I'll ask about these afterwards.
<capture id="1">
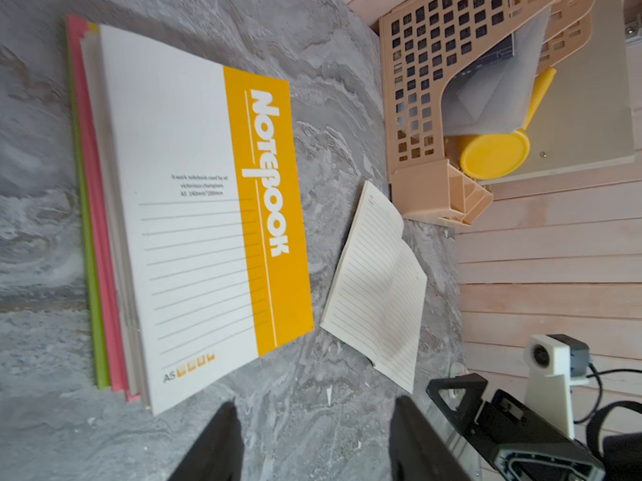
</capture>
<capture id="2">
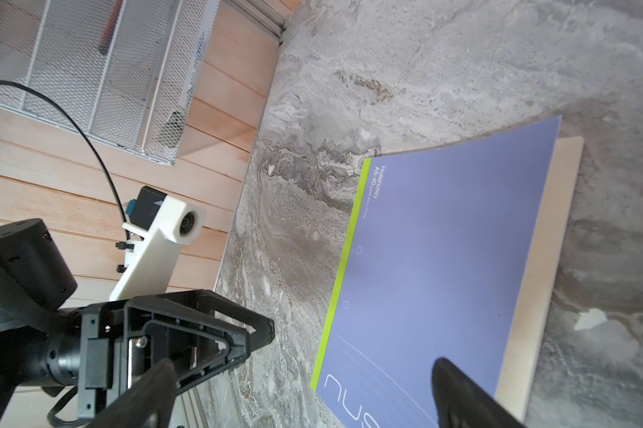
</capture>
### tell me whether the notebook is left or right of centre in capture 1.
Left

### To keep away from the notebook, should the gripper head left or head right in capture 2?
Left

